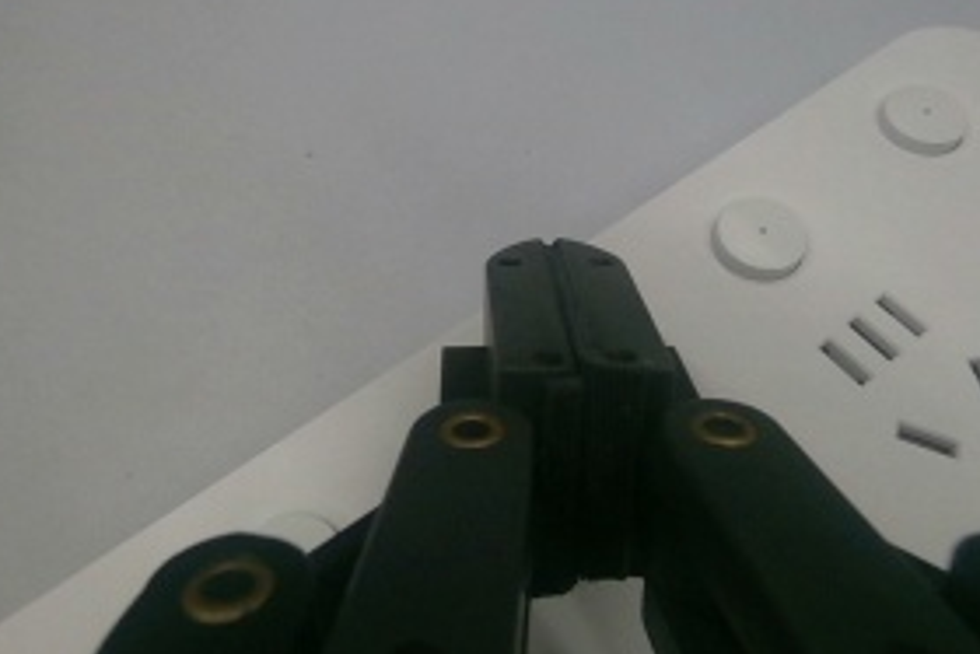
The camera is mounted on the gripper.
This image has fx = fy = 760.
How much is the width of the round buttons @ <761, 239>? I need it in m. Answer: 0.014m
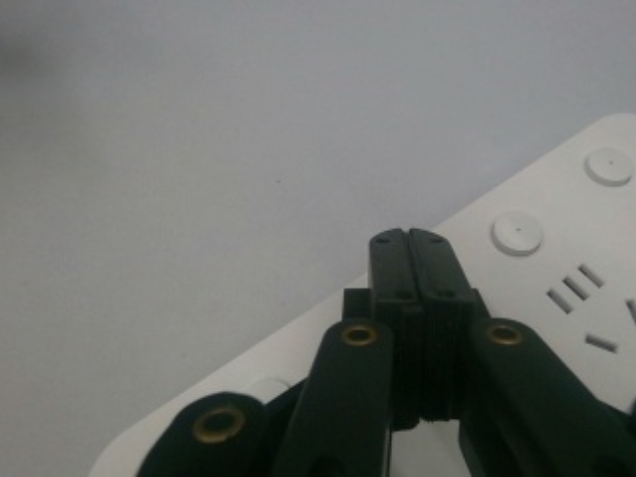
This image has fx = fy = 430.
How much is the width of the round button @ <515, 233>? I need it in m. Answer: 0.014m
